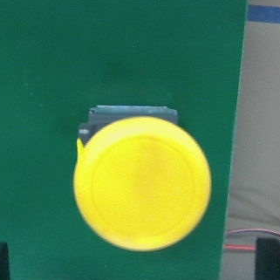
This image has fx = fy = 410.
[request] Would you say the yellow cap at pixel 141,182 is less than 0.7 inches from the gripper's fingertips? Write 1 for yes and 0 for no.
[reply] 0
